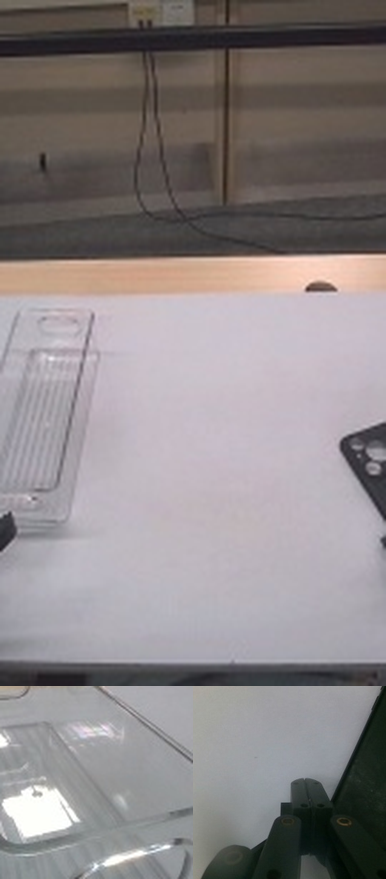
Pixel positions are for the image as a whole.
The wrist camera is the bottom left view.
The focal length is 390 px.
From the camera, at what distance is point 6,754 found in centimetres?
32.8

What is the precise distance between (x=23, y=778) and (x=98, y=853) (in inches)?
6.86

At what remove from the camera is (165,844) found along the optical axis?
0.481ft

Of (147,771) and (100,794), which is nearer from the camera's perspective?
(147,771)

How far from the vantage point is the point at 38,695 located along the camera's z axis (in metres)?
0.36

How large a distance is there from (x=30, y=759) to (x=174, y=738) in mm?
147

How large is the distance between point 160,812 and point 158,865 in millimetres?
31

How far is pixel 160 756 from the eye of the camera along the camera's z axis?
20.4 cm

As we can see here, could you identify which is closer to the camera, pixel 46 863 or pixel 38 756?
pixel 46 863

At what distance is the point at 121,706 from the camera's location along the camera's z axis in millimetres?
231

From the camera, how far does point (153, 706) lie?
45.4cm

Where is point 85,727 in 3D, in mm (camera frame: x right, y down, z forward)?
(-8, -42, 289)

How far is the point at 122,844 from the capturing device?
0.14m

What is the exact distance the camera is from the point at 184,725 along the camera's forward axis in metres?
0.41

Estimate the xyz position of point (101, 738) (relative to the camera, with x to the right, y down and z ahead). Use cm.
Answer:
(0.4, -3.1, 26.7)

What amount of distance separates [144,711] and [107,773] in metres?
0.19

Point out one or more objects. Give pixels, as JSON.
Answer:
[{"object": "clear bin", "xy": [85, 805]}]

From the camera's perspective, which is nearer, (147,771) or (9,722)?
(147,771)
